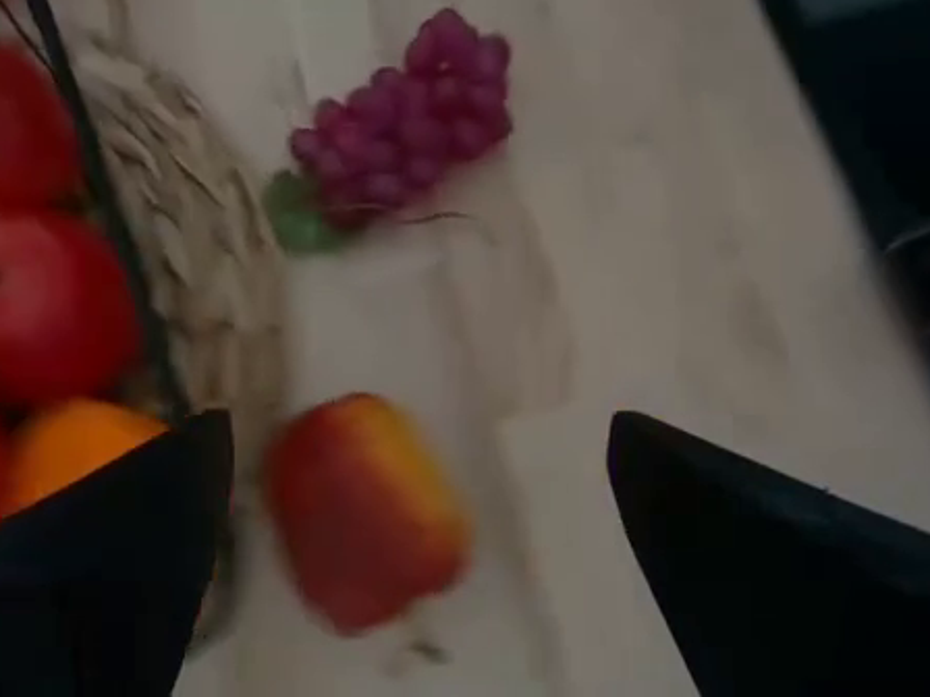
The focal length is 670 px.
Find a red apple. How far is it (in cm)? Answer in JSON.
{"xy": [28, 301], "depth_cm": 24.2}
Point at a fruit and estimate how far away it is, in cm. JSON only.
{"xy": [360, 498], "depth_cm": 24.3}
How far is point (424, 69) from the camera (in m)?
0.30
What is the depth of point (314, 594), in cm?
23.4
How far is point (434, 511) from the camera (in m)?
0.25
